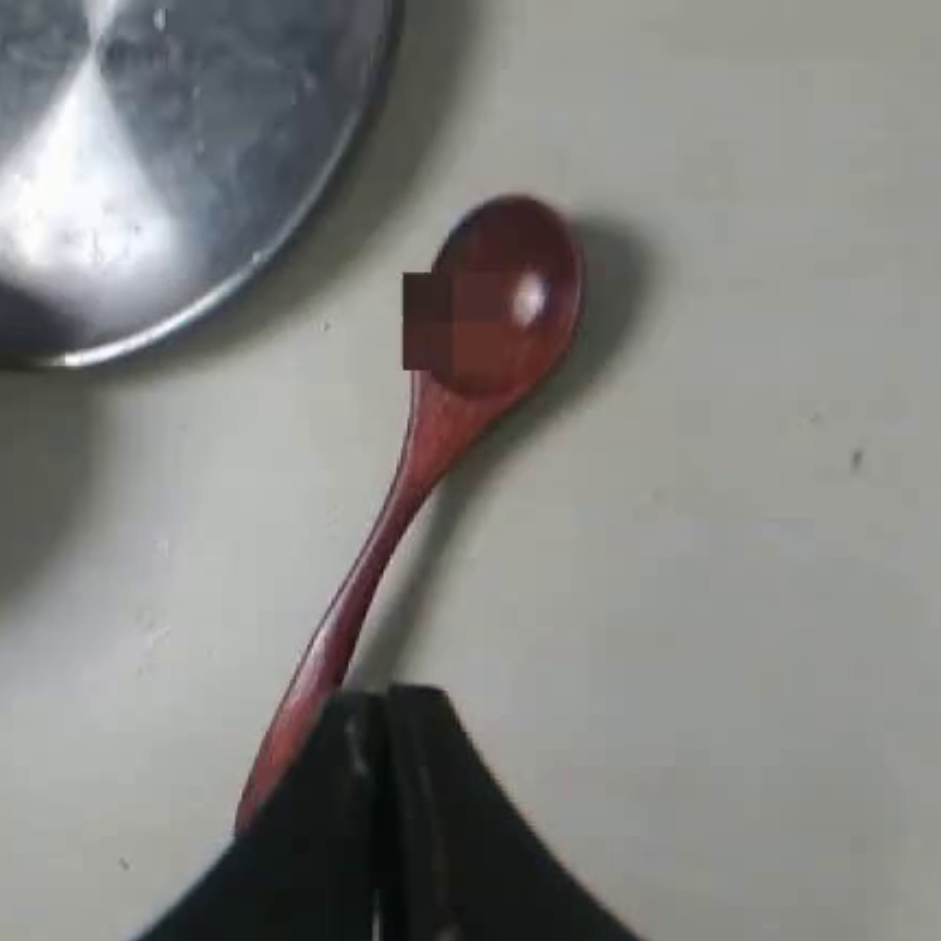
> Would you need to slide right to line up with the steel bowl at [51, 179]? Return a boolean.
False
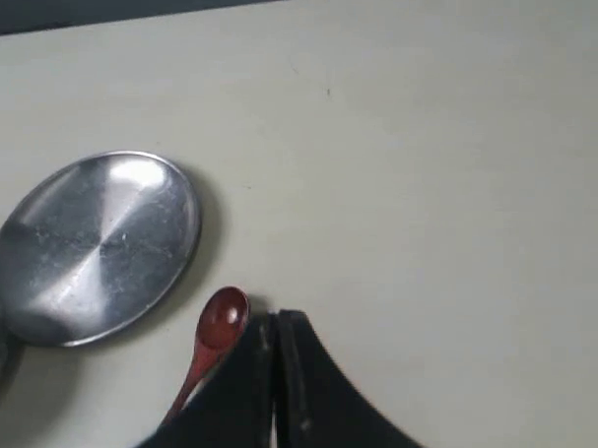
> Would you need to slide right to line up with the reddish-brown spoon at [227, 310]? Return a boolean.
False
